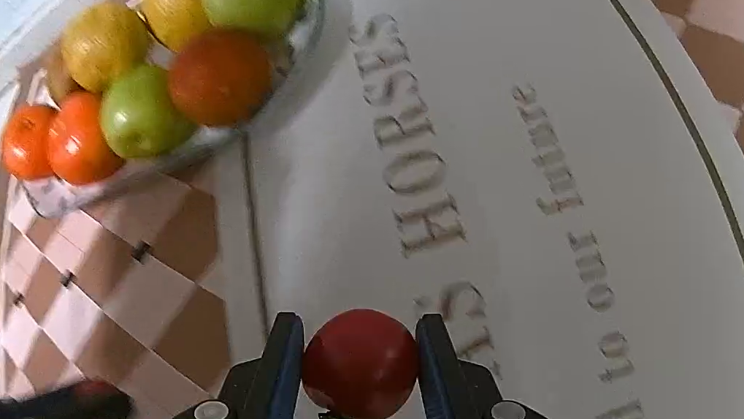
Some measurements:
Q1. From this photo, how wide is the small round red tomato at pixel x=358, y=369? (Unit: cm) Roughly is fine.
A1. 3 cm

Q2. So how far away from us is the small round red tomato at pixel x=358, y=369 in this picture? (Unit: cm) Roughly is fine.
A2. 10 cm

